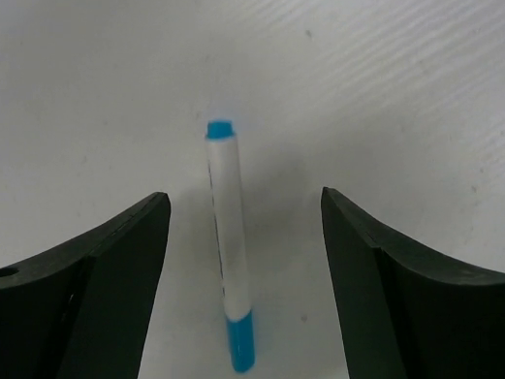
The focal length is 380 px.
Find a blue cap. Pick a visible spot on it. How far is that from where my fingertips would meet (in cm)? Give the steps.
Where the fingertips would meet: at (245, 198), depth ≈ 14.9 cm
Blue cap: at (238, 330), depth ≈ 19.0 cm
Forward = object depth - fingertip depth = 19.0 - 14.9 = 4.1 cm
Right of the fingertips ≈ -0.5 cm
Down from the fingertips ≈ 7.1 cm
Total distance = √(forward² + right² + down²) = √(4.1² + (-0.5)² + 7.1²) = 8.2 cm
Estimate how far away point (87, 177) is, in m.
0.185
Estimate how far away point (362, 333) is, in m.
0.094
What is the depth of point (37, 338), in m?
0.062
